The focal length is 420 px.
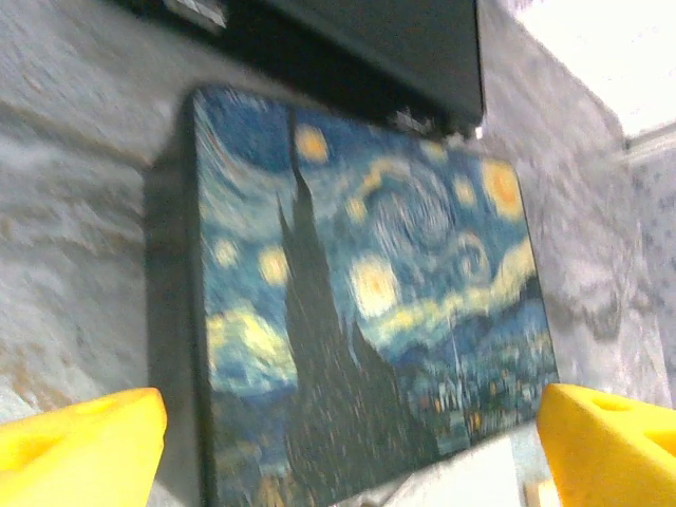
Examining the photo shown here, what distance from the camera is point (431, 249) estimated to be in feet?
0.758

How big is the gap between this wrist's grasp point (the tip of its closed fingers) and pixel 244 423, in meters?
0.073

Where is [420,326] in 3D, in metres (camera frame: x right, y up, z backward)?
(0.040, -0.037, -0.213)

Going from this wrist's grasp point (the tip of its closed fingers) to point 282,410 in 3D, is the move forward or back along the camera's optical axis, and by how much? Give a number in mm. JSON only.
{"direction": "forward", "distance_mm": 67}

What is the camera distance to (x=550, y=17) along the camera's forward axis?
57.7 centimetres

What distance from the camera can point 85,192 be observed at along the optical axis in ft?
0.694

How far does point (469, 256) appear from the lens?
250mm

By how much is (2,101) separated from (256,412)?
0.193 metres

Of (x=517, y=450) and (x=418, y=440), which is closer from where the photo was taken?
(x=418, y=440)

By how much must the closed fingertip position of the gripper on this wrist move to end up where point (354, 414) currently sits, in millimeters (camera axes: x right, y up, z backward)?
(4, -34, -86)

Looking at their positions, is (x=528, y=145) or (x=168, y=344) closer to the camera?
(x=168, y=344)

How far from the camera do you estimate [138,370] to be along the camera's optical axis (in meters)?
0.208

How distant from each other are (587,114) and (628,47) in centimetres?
10.4

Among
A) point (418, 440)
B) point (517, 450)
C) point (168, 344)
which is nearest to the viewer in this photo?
point (418, 440)

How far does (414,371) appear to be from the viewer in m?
0.204

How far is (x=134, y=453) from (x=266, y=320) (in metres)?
0.084

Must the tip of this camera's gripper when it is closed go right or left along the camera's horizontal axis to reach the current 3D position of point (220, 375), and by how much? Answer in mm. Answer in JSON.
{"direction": "left", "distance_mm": 45}

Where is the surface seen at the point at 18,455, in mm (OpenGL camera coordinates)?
(-57, -35, -71)

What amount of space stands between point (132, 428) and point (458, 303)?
0.188 meters

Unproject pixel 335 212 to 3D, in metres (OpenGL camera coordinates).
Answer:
(-0.004, 0.020, -0.196)

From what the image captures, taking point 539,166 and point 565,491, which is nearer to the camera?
point 565,491

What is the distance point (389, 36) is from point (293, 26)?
72mm

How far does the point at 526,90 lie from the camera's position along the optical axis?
1.794 ft

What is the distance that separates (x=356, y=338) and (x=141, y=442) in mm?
114

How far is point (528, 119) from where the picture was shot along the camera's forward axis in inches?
20.87

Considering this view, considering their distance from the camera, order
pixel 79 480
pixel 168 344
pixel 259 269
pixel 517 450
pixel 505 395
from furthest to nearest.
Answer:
1. pixel 517 450
2. pixel 505 395
3. pixel 168 344
4. pixel 259 269
5. pixel 79 480

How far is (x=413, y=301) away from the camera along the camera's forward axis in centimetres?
21.4
